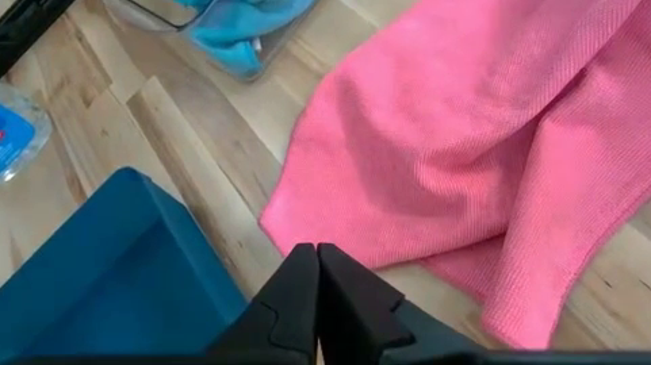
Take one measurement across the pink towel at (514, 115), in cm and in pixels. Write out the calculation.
True span ≈ 20.3 cm
Edges: (396, 21), (632, 210)
Span in the image = √((632 - 396)² + (210 - 21)²) = 302 px
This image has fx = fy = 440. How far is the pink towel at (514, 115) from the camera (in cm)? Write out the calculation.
Distance from the camera = focal length · true span / span in the image = 440 · 20.3 / 302 = 29.6 cm
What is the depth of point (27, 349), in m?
0.417
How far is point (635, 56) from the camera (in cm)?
24.8
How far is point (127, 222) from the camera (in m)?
0.379
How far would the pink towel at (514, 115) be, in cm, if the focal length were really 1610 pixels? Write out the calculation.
Distance from the camera = focal length · true span / span in the image = 1610 · 20.3 / 302 = 108.2 cm
